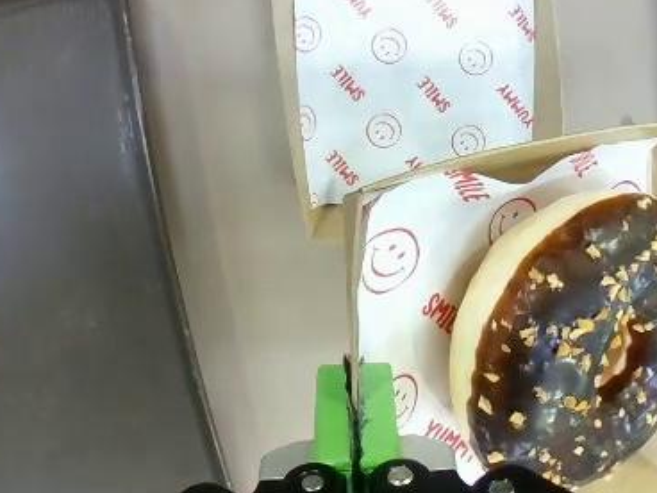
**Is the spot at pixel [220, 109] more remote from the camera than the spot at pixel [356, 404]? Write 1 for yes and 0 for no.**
1

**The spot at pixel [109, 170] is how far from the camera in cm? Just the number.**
33.1

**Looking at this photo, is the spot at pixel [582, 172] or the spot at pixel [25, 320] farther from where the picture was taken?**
spot at pixel [25, 320]

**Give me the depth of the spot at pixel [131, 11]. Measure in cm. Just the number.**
30.9

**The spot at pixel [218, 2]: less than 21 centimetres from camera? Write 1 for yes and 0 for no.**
0

